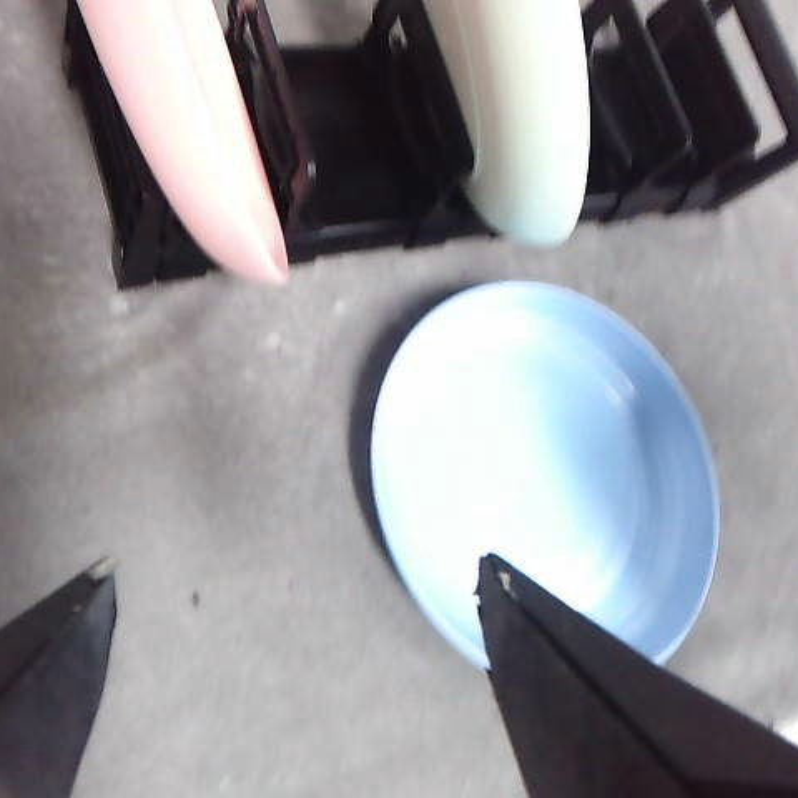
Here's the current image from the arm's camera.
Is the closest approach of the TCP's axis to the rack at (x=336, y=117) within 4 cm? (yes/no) no
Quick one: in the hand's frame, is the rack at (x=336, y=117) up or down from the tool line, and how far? up: 7.1 cm
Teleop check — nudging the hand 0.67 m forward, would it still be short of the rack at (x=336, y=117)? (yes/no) no
